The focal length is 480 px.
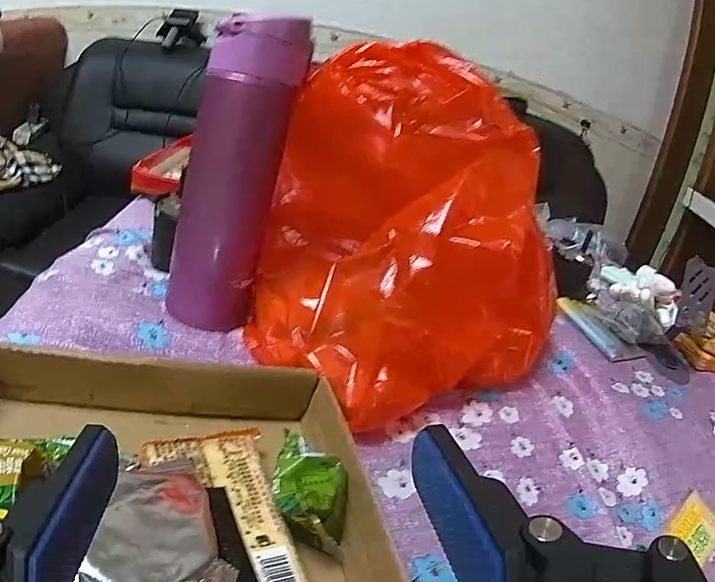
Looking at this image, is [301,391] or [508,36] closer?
[301,391]

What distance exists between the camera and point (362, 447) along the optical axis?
284mm

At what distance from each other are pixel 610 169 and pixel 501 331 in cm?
182.9

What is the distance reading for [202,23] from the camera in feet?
4.853

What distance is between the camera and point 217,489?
20.1 centimetres

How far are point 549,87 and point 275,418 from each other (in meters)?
1.797

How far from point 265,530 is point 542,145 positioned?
5.461 ft

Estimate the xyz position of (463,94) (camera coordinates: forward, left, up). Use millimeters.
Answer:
(289, -73, 126)

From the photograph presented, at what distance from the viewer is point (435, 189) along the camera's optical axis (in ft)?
0.996

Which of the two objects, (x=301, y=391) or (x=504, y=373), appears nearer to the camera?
(x=301, y=391)

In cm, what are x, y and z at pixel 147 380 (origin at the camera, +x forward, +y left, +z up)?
(24.1, 11.4, -5.0)

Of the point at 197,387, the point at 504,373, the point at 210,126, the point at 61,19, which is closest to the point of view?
the point at 197,387

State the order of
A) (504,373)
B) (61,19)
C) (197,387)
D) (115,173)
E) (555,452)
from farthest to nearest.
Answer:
(61,19)
(115,173)
(504,373)
(555,452)
(197,387)

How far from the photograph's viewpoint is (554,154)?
5.151 feet

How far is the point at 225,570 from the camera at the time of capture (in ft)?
0.483

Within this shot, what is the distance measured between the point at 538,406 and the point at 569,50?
1719 millimetres

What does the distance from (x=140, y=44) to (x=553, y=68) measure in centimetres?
151.8

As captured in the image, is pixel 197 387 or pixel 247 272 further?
pixel 247 272

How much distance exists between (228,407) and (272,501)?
76 millimetres

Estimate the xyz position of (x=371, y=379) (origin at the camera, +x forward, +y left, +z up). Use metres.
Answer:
(0.283, -0.009, -0.052)

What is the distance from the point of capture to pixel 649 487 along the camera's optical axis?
1.008 feet

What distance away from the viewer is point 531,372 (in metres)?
0.395

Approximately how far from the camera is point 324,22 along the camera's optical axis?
1527 mm
